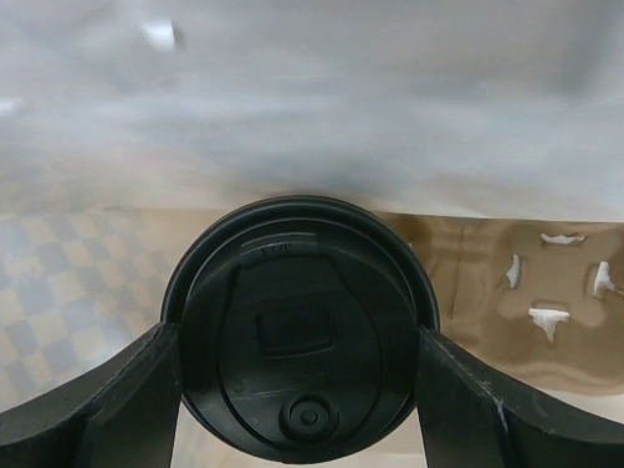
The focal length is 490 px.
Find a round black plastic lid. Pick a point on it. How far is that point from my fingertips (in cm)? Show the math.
Where the fingertips would meet: at (299, 335), depth ≈ 14.9 cm
Round black plastic lid: at (300, 301), depth ≈ 13.7 cm
Ahead = object depth - fingertip depth = 13.7 - 14.9 = -1.2 cm
Right of the fingertips ≈ 0.0 cm
Down from the fingertips ≈ -1.1 cm
Distance = √(ahead² + right² + down²) = √((-1.2)² + 0.0² + (-1.1)²) = 1.6 cm
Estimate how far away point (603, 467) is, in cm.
5.5
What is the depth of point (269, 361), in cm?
14.1
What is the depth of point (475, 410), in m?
0.10
